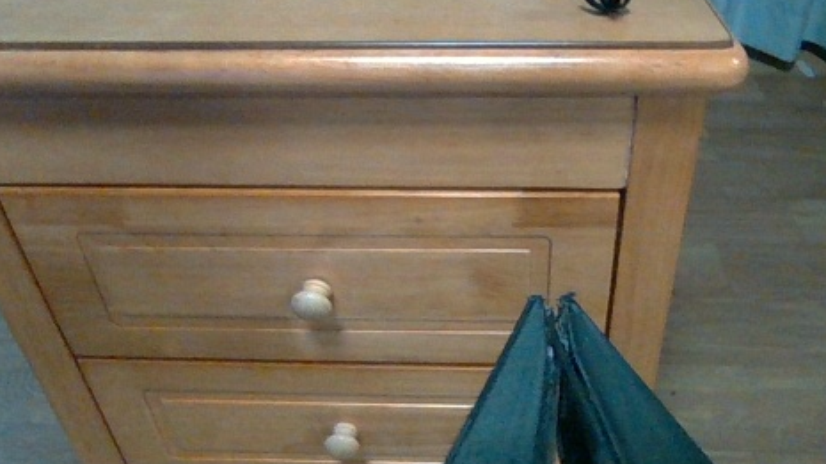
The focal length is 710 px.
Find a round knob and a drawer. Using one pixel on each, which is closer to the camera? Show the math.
Round knob: pixel (343, 447), depth ≈ 51.3 cm
Drawer: pixel (150, 274), depth ≈ 44.9 cm
Comparison: 44.9 < 51.3
Closer: drawer
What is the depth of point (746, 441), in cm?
71.6
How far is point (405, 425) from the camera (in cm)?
52.4
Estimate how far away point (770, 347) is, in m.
0.819
